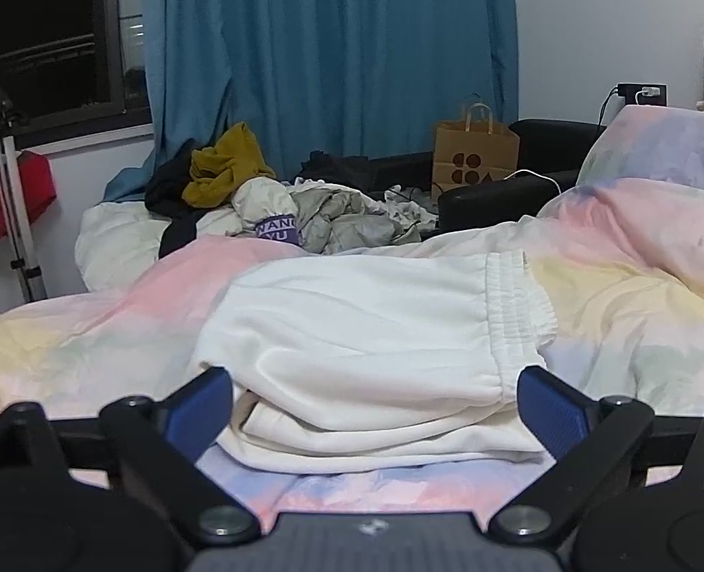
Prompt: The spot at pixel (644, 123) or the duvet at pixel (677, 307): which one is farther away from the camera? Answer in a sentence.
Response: The spot at pixel (644, 123), it's more distant.

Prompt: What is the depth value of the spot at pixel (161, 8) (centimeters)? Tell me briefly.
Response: Close to 141 cm.

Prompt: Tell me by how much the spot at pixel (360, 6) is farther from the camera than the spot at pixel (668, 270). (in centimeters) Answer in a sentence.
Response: The spot at pixel (360, 6) sits 106 cm further back.

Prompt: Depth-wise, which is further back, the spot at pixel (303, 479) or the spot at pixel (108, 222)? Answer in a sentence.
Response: The spot at pixel (108, 222) is deeper.

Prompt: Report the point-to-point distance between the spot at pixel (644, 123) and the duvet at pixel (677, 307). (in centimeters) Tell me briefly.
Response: Somewhere around 65 cm.

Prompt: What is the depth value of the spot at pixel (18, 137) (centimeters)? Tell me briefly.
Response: Roughly 153 cm from the viewpoint.

